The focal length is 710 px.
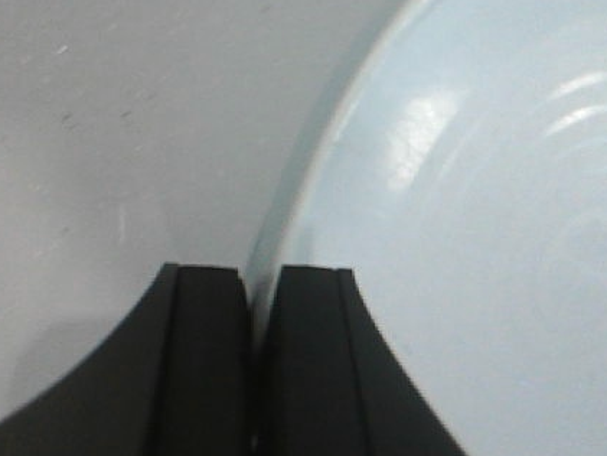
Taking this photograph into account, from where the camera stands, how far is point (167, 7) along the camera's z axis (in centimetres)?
16.8

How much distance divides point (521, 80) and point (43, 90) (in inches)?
4.31

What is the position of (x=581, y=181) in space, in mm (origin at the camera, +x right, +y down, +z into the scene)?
(58, -10, 154)

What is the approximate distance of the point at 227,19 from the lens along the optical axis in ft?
0.567

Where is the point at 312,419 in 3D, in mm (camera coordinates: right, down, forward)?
(1, 21, 82)

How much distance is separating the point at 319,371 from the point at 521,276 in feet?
0.265

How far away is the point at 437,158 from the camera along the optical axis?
0.142m

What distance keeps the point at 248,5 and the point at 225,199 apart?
5.1cm

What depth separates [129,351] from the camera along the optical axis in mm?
89

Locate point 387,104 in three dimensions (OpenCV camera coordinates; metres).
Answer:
(0.016, -0.024, 0.135)

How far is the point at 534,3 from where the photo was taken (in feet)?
0.453

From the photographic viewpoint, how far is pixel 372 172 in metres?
0.138

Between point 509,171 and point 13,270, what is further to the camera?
point 13,270

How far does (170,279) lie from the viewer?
108mm

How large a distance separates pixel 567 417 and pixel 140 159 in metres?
0.119

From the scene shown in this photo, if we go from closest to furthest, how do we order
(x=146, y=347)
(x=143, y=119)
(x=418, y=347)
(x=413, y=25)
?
(x=146, y=347)
(x=413, y=25)
(x=418, y=347)
(x=143, y=119)

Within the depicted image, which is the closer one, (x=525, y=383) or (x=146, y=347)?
(x=146, y=347)

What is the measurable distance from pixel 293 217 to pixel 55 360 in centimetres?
8.7

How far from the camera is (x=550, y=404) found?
0.560ft

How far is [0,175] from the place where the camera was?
0.562 feet

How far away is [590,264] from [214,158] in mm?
93

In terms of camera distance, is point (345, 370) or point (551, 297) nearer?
point (345, 370)

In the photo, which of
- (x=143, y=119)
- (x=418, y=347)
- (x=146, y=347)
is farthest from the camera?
(x=143, y=119)
